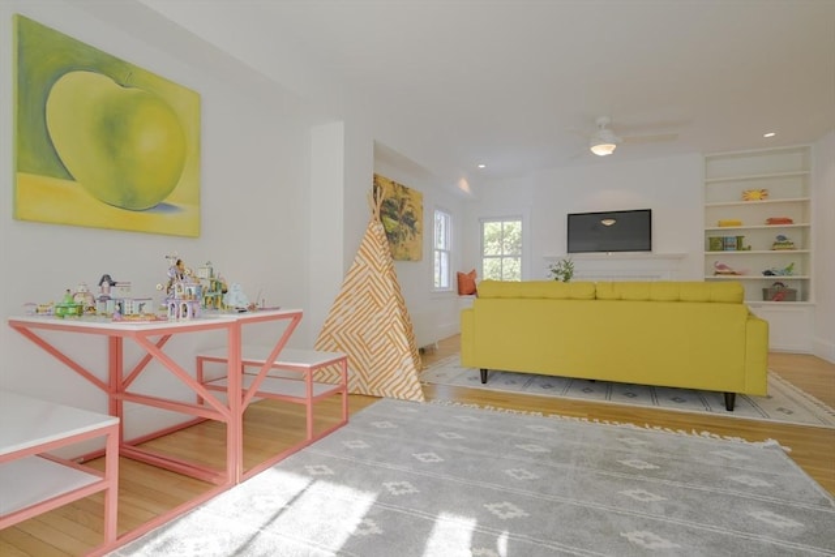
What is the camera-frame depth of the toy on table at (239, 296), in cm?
214.8
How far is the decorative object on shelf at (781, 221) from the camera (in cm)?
536.7
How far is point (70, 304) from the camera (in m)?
1.731
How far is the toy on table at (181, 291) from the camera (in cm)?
181.6
